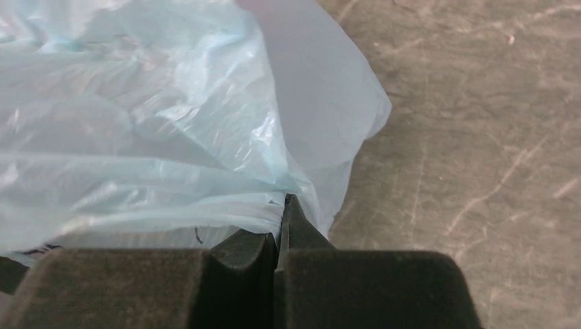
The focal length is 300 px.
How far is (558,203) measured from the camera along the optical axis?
0.28m

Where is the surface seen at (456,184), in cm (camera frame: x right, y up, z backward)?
(15.9, -2.1, -29.2)

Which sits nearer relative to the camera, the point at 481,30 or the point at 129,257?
the point at 129,257

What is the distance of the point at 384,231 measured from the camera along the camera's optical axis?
301 millimetres

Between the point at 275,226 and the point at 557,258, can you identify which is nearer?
the point at 275,226

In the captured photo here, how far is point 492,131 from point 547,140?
48 millimetres

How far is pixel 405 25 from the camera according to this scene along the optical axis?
0.31m

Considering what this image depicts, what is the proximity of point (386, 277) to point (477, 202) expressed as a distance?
12.09 inches

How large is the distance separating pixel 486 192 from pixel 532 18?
6.90 inches

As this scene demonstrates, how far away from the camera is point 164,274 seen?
32 mm

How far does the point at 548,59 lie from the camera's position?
283 millimetres

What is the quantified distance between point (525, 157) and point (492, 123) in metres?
0.04

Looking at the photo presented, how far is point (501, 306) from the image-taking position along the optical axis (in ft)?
0.92

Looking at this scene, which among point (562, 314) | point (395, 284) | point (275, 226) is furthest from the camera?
point (562, 314)

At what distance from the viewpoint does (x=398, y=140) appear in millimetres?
302

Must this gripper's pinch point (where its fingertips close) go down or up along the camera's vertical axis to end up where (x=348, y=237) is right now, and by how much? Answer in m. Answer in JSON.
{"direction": "down", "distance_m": 0.058}

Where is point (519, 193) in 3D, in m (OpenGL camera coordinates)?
(0.214, -0.029, -0.282)

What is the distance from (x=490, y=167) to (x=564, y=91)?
0.10 m

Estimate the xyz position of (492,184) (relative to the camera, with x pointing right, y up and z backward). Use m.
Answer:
(0.191, -0.021, -0.286)

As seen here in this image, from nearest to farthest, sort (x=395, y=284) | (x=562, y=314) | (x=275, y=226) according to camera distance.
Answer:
1. (x=395, y=284)
2. (x=275, y=226)
3. (x=562, y=314)

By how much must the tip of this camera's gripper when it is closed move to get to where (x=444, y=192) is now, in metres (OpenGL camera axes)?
(0.153, -0.010, -0.144)

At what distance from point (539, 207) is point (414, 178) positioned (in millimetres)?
116

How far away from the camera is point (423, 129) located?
299 millimetres

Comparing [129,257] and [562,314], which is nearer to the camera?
[129,257]

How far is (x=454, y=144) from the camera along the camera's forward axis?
0.963 feet

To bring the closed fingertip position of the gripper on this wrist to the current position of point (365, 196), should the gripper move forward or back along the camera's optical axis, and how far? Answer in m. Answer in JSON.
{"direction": "forward", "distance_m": 0.156}

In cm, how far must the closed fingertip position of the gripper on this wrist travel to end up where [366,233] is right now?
18.1
